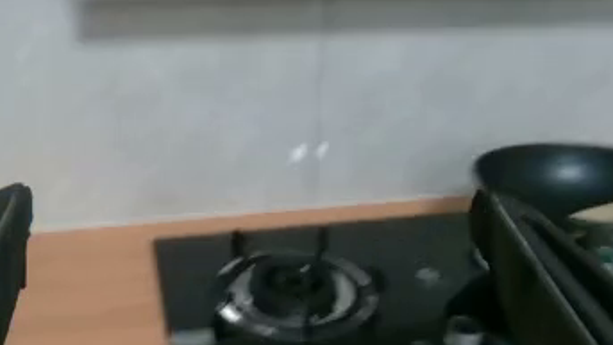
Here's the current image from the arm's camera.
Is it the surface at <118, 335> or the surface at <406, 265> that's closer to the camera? The surface at <118, 335>
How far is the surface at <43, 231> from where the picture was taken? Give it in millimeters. Roughly 886 mm
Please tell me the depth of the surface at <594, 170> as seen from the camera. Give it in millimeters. Roughly 947 mm
